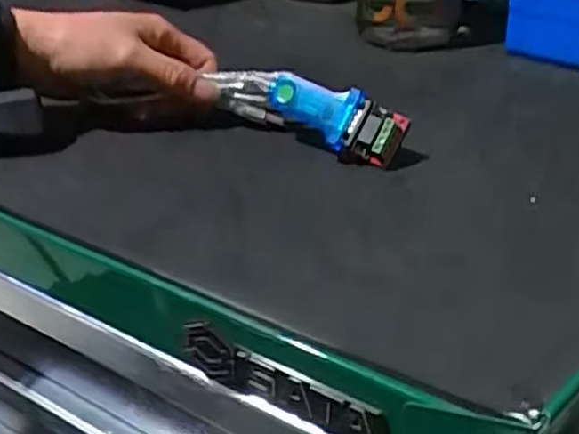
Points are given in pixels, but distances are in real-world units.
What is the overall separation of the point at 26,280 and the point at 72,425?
0.118m

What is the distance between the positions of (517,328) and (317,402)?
0.353 ft

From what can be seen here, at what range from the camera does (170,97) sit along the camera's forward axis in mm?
458

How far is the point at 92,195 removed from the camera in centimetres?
39.2

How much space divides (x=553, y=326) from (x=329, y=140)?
0.537 ft

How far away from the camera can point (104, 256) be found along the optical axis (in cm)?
33.9

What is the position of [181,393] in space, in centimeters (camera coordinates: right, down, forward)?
(-5.2, 8.6, 33.5)

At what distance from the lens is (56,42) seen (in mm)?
450

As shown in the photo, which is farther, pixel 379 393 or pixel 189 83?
pixel 189 83

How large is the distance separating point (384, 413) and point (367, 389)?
1.1cm

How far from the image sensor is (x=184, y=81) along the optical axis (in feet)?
1.466

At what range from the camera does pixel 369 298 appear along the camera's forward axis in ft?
1.051

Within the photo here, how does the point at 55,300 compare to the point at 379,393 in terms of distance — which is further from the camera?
the point at 55,300

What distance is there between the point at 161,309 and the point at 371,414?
113 millimetres

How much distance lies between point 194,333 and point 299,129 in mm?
172

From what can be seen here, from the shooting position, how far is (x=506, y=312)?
313 millimetres

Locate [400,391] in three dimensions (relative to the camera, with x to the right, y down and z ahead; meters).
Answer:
(0.041, 0.065, 0.256)

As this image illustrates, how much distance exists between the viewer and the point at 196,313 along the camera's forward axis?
0.309 meters

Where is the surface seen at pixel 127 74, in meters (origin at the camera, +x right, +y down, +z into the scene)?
(-0.103, -0.091, 0.439)

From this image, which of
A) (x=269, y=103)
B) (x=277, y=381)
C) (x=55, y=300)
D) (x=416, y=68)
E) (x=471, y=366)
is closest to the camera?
(x=277, y=381)

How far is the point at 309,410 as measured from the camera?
28.4 cm

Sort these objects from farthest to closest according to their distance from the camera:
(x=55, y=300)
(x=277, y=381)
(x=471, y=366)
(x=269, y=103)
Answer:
(x=269, y=103)
(x=55, y=300)
(x=471, y=366)
(x=277, y=381)

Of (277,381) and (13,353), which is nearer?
(277,381)
